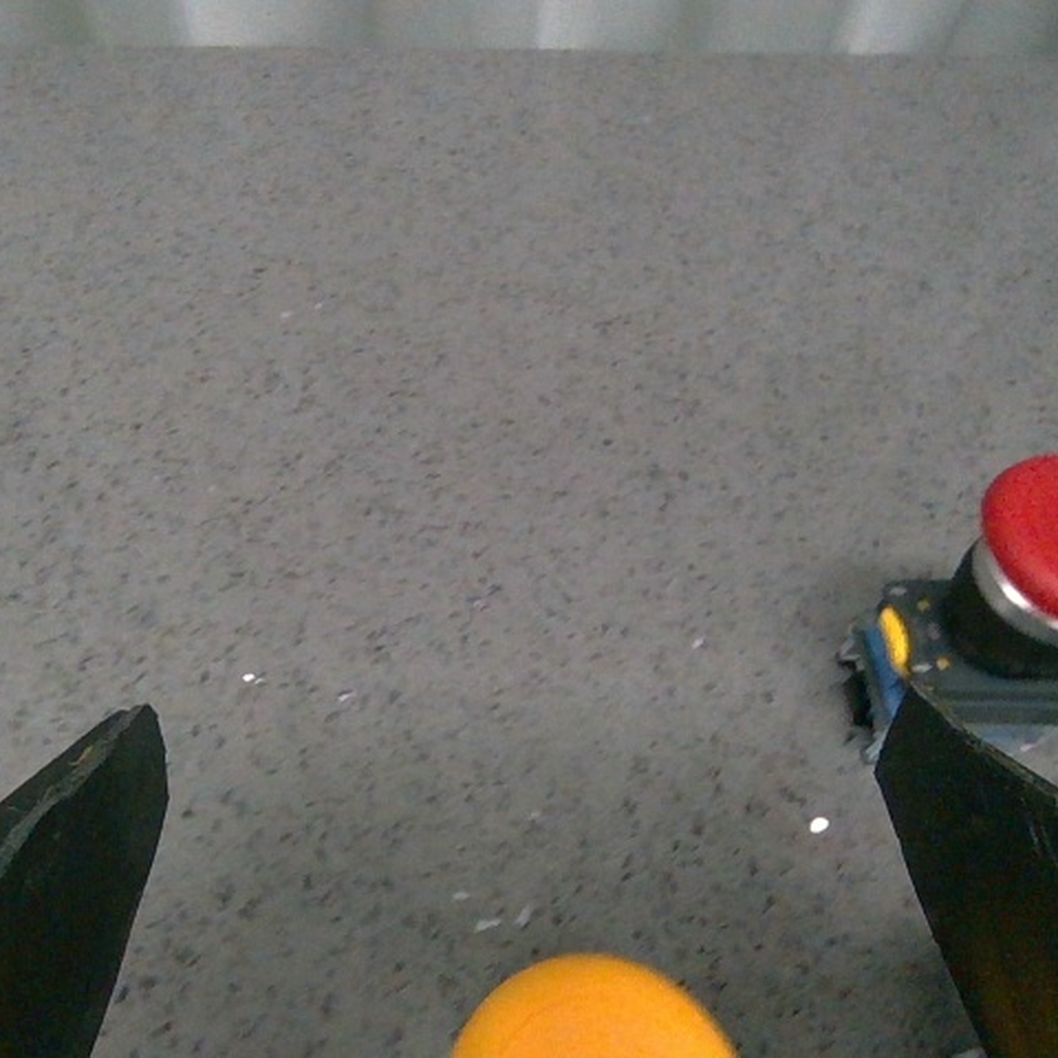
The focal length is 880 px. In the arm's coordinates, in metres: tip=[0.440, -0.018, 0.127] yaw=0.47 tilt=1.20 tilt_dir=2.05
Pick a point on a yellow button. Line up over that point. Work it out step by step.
Yellow button: pixel (574, 1003)
Going straight down, the gripper lands at: (471, 951)
Offset right in the picture ≈ 0.009 m
Offset up in the picture ≈ -0.024 m
Picture right, in the arm's axes = (cos(yaw), sin(yaw)) = (cos(0.47), sin(0.47)) = (0.892, 0.453)
Picture up, in the arm's axes = (-sin(yaw), cos(yaw)) = (-0.453, 0.892)
Move = offset right * picture right + offset up * picture up = 0.009 * (0.892, 0.453) + (-0.024) * (-0.453, 0.892) = (0.019, -0.017) m
New position = tip + move = (0.440, -0.018) + (0.019, -0.017) = (0.459, -0.035) m
Length of the move = sqrt(0.019^2 + (-0.017)^2) = 0.025 m
Lined up already (within 0.02 m)? 0.025 >= 0.02, so no
